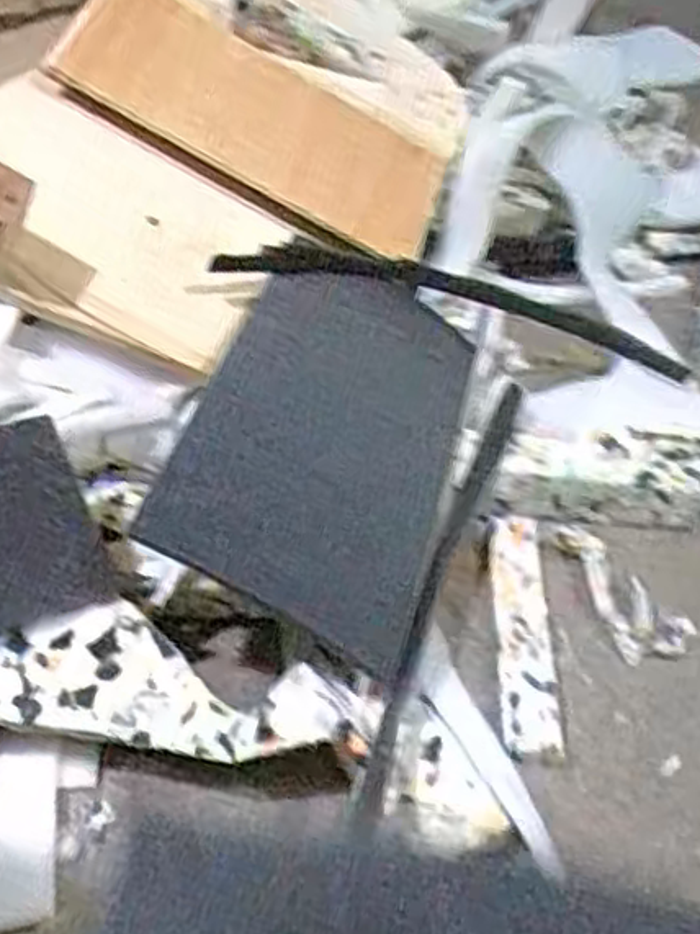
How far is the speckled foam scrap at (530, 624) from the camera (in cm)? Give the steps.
Endpoints: (513, 516), (533, 760)
Physical span ≈ 15.7 cm
Span in pixels = √((533 - 513)² + (760 - 516)²) = 245 px
Focal length ≈ 970 px
Distance from the camera = focal length × physical span / span in pixels = 970 × 15.7 / 245 = 62.2 cm
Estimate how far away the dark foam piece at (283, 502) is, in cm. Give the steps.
Endpoints: (415, 292), (246, 598)
Physical span ≈ 23.9 cm
Span in pixels = √((415 - 246)² + (598 - 292)²) = 350 px
Distance from the camera = focal length × physical span / span in pixels = 970 × 23.9 / 350 = 66.2 cm
